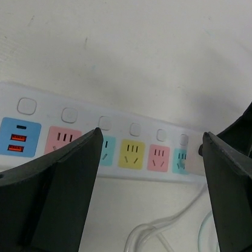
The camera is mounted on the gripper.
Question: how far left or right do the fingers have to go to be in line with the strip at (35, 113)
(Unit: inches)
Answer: 4.7 inches to the left

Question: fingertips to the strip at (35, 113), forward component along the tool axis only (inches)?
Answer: 2.5 inches

